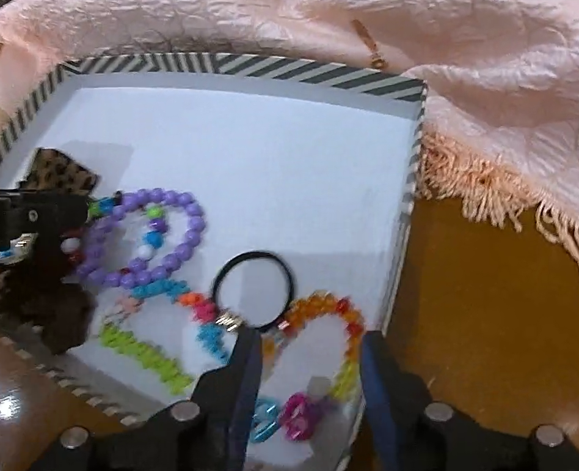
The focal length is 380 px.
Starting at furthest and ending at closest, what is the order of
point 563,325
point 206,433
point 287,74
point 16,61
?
point 16,61 > point 287,74 > point 563,325 > point 206,433

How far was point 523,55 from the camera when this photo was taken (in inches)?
6.43

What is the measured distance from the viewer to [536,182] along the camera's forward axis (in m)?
0.20

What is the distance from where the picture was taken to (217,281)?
198 mm

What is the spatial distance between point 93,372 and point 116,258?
71 millimetres

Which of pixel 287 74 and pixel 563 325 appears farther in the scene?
pixel 287 74

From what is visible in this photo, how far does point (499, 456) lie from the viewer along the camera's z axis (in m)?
0.06

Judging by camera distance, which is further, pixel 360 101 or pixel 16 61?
pixel 16 61

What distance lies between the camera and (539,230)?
0.644 ft

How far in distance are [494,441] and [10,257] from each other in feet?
0.90

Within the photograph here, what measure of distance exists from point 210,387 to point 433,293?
0.457ft

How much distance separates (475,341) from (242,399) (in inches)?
5.38

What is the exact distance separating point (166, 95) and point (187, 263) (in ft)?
0.51

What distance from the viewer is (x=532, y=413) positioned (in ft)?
0.48

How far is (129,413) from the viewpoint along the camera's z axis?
5.86 inches

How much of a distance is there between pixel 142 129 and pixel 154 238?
10.5cm

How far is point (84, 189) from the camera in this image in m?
0.21

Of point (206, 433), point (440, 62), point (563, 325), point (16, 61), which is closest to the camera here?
point (206, 433)

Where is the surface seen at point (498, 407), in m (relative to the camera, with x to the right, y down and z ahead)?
(0.104, 0.086, 0.152)

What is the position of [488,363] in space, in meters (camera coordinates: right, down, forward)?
(0.101, 0.065, 0.164)

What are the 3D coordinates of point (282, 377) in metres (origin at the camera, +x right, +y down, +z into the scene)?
(-0.004, 0.069, 0.172)

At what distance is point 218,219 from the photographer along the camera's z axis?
0.22 meters

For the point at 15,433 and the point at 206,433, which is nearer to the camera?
the point at 206,433
